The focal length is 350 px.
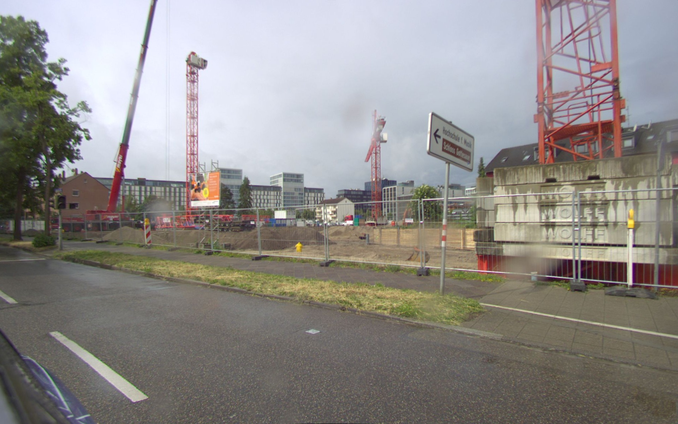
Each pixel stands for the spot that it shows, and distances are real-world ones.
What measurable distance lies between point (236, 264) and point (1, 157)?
24565 millimetres

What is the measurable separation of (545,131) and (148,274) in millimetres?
13075

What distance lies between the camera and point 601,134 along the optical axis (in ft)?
36.0

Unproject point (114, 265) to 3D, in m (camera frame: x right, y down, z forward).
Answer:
(-8.07, 1.94, 12.97)

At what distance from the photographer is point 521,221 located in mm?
9742

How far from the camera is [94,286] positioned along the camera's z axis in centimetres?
883

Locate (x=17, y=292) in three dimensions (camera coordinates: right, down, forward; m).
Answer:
(-7.03, 1.77, 7.83)

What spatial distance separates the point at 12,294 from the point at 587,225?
1342 cm

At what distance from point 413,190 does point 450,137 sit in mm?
43036

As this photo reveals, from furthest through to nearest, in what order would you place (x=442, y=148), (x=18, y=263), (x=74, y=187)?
(x=74, y=187) → (x=18, y=263) → (x=442, y=148)

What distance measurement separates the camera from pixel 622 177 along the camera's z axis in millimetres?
8355

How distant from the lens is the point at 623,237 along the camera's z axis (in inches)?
328

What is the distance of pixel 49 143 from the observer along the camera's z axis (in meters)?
26.3

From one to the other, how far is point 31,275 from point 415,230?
41.4 metres

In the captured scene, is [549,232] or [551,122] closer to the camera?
[549,232]

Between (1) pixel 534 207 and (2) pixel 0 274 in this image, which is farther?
(2) pixel 0 274

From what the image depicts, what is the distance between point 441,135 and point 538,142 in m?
6.59

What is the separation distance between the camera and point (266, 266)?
11.7 m

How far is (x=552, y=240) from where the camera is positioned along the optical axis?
9.25m

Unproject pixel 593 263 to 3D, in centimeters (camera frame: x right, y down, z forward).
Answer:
(781, 154, 1060)

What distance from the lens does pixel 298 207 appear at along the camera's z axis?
40.5 ft

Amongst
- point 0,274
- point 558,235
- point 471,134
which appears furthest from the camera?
point 0,274

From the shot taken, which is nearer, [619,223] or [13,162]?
[619,223]
